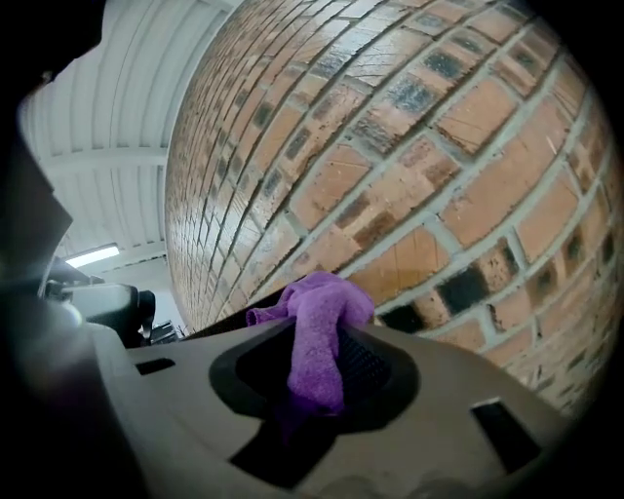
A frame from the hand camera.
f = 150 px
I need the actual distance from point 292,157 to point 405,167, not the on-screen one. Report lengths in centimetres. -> Around 13.8 centimetres
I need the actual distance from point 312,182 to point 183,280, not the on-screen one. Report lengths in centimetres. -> Around 134.7 centimetres
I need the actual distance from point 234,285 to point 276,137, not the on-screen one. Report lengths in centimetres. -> Around 34.4 centimetres
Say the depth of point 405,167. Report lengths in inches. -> Around 4.5 inches
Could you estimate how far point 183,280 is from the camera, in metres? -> Around 0.942 metres
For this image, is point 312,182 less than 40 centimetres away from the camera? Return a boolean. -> True
